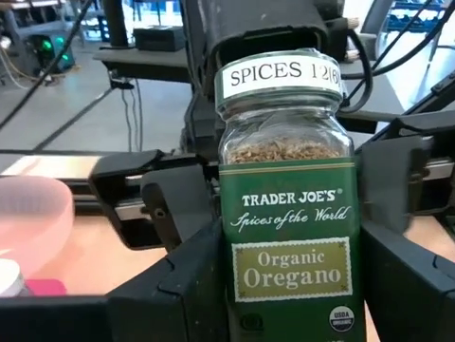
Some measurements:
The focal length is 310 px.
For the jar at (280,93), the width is 37 millimetres.
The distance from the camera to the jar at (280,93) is 86 millimetres.
